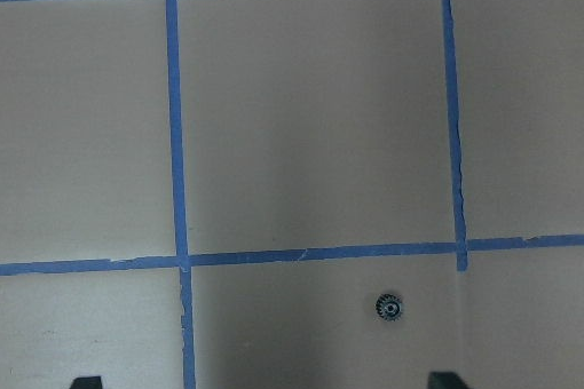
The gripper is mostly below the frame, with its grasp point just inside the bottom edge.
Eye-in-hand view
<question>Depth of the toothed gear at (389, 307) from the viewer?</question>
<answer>~18.1 in</answer>
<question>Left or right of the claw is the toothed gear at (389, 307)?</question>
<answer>Right</answer>
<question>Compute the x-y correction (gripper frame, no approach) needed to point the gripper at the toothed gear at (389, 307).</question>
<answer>5.2 in right, 2.9 in down</answer>
